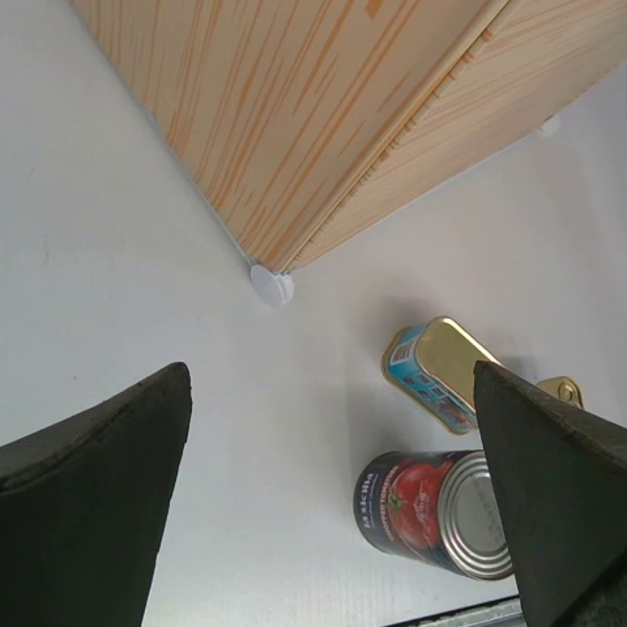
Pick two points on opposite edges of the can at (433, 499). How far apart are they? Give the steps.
Real size ≈ 6.4 cm
Endpoints: (433, 453), (433, 564)
Size in the image = 564 − 453 = 111 px
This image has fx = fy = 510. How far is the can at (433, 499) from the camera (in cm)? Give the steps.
Depth = focal length × real size / size in the image = 510 × 6.4 / 111 = 29.4 cm
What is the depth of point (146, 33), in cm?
32.2
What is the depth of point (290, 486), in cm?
35.8
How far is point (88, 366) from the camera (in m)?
0.326
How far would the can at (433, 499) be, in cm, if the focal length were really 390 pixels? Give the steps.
Depth = focal length × real size / size in the image = 390 × 6.4 / 111 = 22.5 cm
